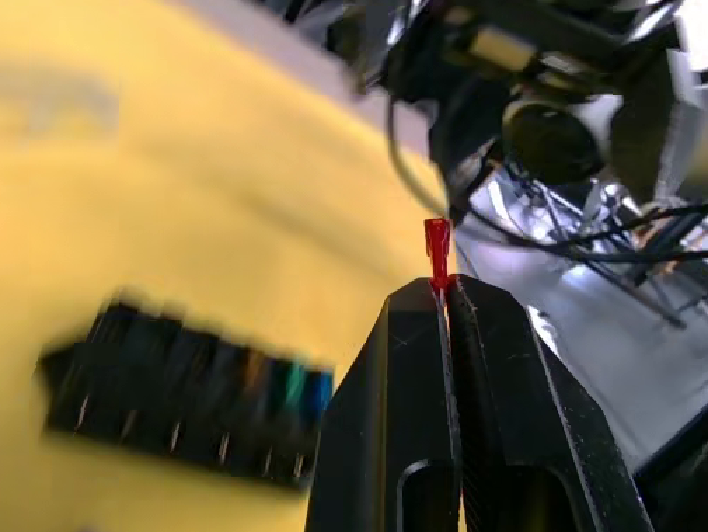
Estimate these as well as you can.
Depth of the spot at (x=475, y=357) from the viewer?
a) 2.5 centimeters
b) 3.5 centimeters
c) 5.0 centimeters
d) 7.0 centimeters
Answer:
d
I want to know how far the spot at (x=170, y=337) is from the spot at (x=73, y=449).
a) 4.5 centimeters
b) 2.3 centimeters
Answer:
a
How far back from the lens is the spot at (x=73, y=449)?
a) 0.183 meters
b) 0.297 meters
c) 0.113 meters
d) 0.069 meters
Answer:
a
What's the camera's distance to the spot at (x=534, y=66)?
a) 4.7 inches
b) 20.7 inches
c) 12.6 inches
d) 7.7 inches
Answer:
d
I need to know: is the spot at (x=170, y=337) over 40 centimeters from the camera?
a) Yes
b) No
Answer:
b
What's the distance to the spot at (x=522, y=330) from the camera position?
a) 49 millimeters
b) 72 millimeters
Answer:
b
